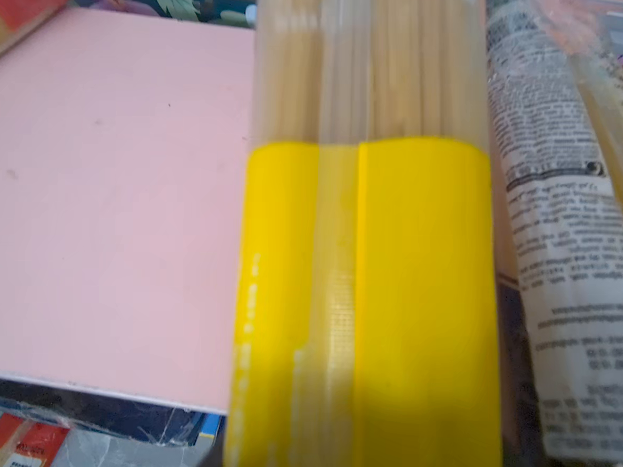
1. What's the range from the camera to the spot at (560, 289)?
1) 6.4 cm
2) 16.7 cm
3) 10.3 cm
3
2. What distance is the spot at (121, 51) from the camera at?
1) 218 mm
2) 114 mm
1
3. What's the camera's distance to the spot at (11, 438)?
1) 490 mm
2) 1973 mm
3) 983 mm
1
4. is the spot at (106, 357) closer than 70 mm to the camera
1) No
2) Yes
1
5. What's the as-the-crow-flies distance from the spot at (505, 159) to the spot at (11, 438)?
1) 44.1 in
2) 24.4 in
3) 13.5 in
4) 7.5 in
2
